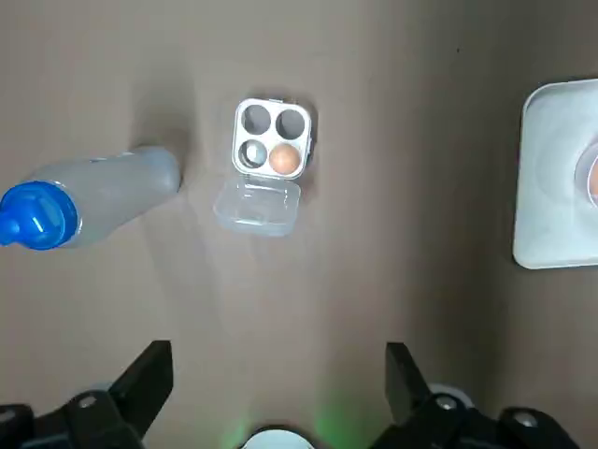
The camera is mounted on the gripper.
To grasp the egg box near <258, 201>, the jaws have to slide left.
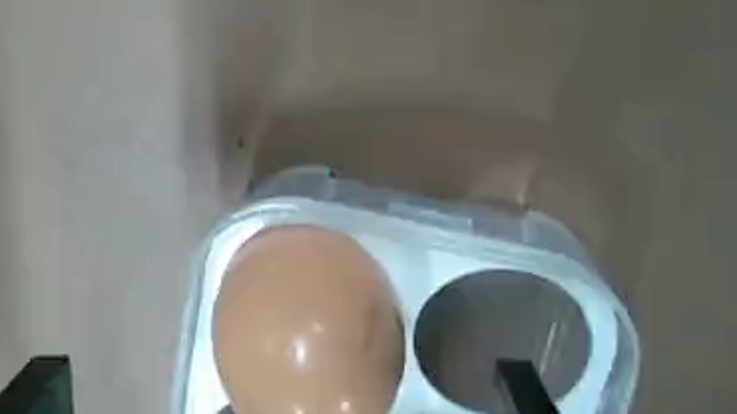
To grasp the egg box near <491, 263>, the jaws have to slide right.
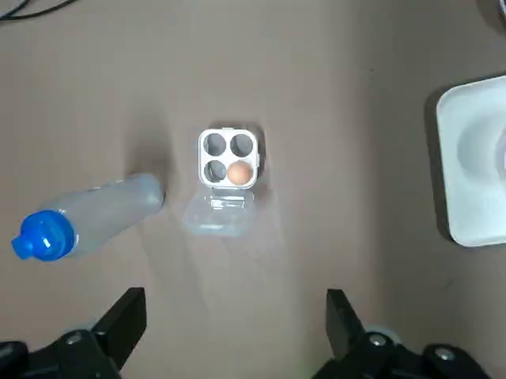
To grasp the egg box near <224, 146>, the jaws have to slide left.
